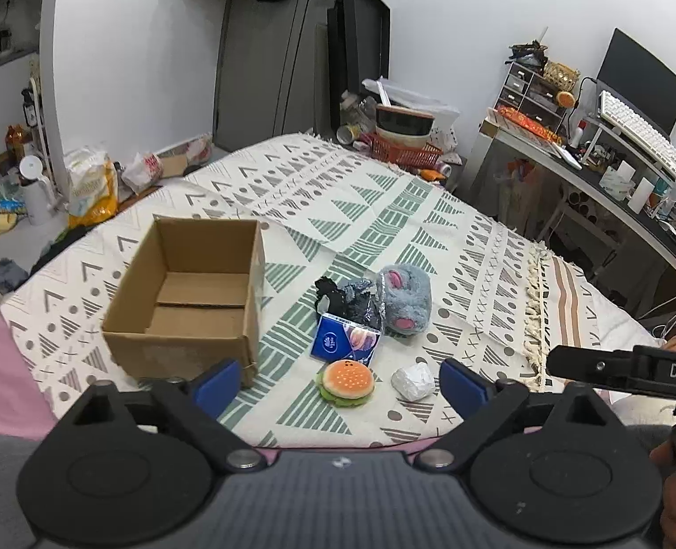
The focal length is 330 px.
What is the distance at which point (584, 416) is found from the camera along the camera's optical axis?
0.07 m

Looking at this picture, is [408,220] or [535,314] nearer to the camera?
[535,314]

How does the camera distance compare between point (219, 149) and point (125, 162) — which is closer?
point (125, 162)

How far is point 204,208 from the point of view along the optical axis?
0.57m

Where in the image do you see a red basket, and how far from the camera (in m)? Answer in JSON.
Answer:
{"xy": [406, 152], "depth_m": 0.829}

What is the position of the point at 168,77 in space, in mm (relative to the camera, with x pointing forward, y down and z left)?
(1229, -958, 819)

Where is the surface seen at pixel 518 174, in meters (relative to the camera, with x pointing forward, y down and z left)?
(0.955, -0.341, -0.605)

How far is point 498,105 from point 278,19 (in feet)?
3.48

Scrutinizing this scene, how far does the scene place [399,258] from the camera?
55.1cm

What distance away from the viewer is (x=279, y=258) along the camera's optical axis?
521mm

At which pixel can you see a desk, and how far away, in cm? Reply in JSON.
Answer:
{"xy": [586, 177], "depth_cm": 61.0}

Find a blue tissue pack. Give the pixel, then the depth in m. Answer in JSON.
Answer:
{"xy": [346, 343], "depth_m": 0.379}

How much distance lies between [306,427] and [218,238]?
0.895 feet

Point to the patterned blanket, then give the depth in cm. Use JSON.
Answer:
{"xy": [388, 209], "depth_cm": 67.7}

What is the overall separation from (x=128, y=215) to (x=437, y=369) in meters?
0.59

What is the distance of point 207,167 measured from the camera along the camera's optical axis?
0.69m

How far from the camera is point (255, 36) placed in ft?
4.17

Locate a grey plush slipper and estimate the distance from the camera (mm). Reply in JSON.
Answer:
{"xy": [406, 298], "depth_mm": 415}

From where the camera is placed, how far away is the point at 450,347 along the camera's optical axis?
0.45 meters

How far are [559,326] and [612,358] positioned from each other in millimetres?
505

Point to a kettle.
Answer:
(33, 192)

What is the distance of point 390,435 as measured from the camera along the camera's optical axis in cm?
33.5

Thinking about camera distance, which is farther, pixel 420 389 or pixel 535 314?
pixel 535 314
